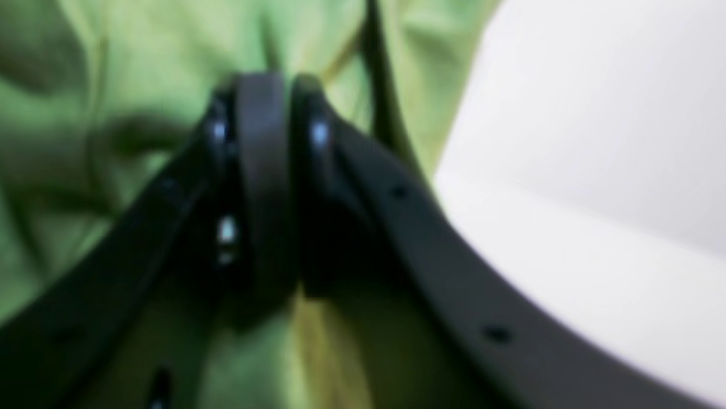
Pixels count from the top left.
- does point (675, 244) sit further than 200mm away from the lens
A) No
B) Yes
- B)
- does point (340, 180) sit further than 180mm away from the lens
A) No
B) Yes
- A)
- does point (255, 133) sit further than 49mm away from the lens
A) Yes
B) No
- A)
